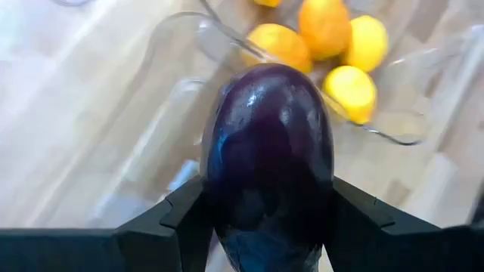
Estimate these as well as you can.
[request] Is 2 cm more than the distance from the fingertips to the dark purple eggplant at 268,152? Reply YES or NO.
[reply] NO
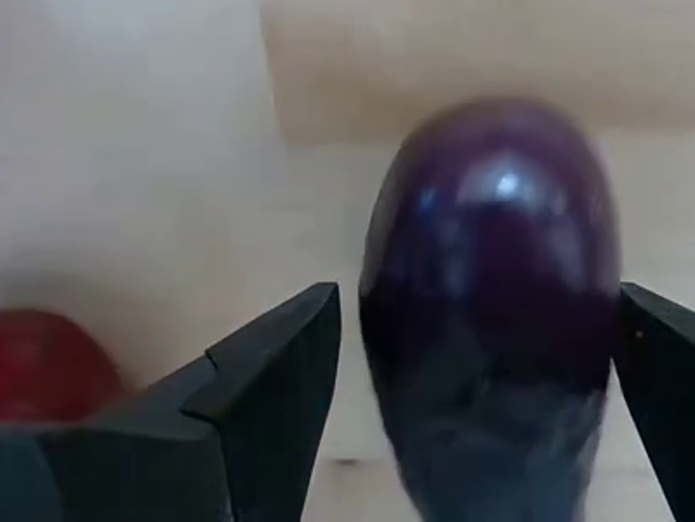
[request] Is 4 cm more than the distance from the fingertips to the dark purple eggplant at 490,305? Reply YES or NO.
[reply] YES
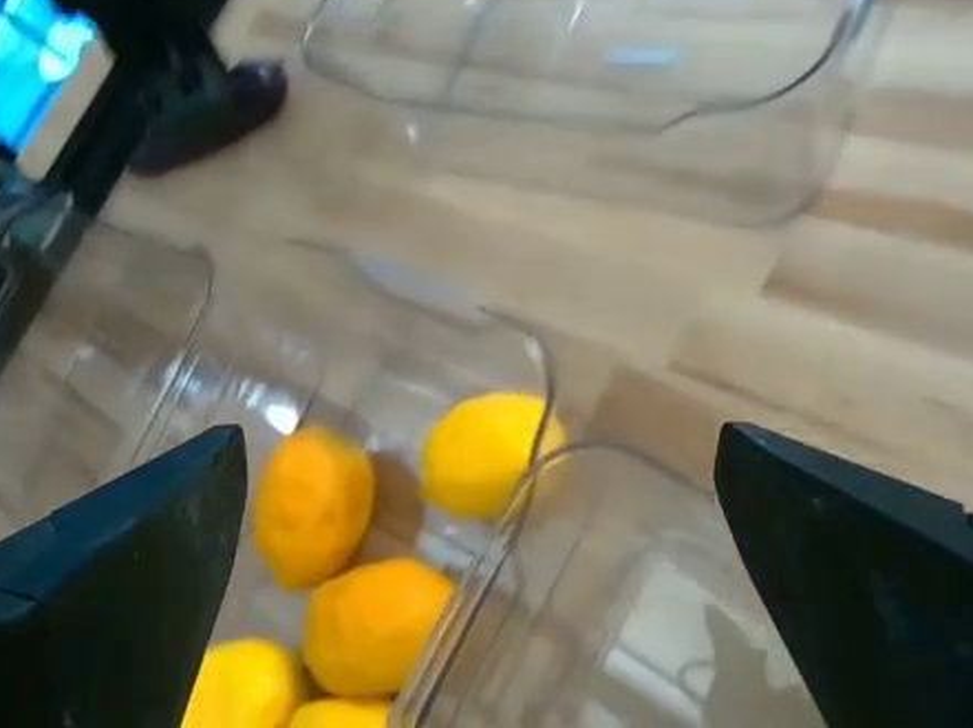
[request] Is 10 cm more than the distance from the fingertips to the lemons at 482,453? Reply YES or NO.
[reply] NO
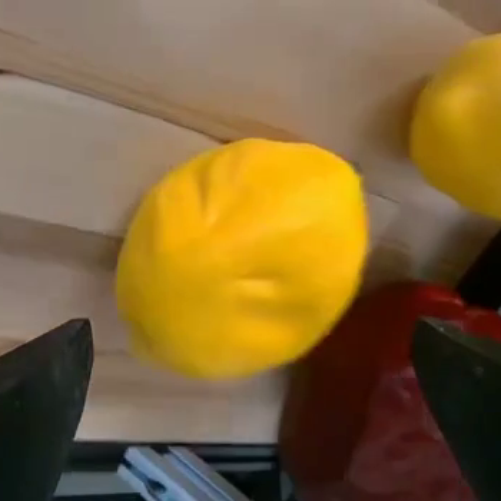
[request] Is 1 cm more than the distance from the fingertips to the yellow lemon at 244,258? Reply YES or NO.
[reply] NO
